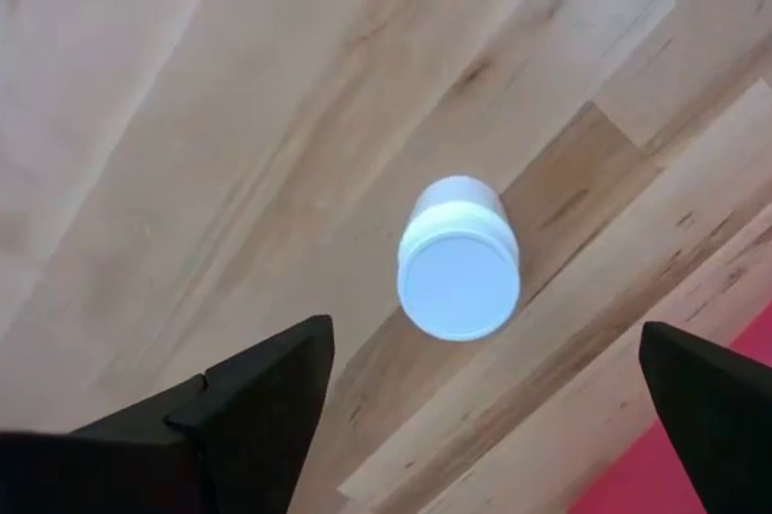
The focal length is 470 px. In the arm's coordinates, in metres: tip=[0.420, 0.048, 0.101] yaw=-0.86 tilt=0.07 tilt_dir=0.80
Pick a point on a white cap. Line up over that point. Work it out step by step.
White cap: pixel (457, 249)
Going straight down, the gripper lands at: (488, 302)
Error right in the picture ≈ -0.009 m
Error up in the picture ≈ 0.016 m
Picture right, in the arm's axes = (cos(yaw), sin(yaw)) = (cos(-0.86), sin(-0.86)) = (0.652, -0.758)
Picture up, in the arm's axes = (-sin(yaw), cos(yaw)) = (0.758, 0.652)
Move = error right × picture right + error up × picture up = -0.009 × (0.652, -0.758) + 0.016 × (0.758, 0.652) = (0.006, 0.017) m
New position = tip + move = (0.420, 0.048) + (0.006, 0.017) = (0.426, 0.065) m
Distance to move = √(0.006² + 0.017²) = 0.018 m
Lined up already (within 0.02 m)? 0.018 < 0.02, so yes
